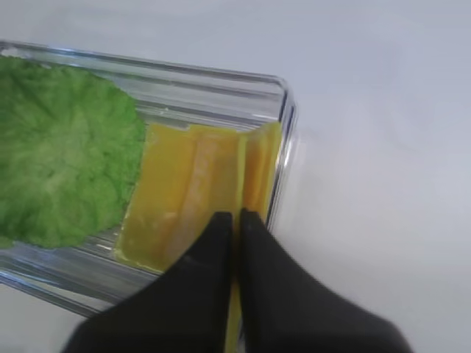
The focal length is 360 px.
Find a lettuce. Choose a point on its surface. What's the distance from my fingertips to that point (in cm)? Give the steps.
Where the fingertips would meet: pixel (236, 264), depth ≈ 11.9 cm
Lettuce: pixel (72, 132), depth ≈ 23.6 cm
Forward = object depth - fingertip depth = 23.6 - 11.9 = 11.7 cm
Right of the fingertips ≈ -10.8 cm
Down from the fingertips ≈ -5.5 cm
Distance = √(forward² + right² + down²) = √(11.7² + (-10.8)² + (-5.5)²) = 16.8 cm
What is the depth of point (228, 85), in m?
0.25
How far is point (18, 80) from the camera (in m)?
0.22
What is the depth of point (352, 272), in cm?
21.2
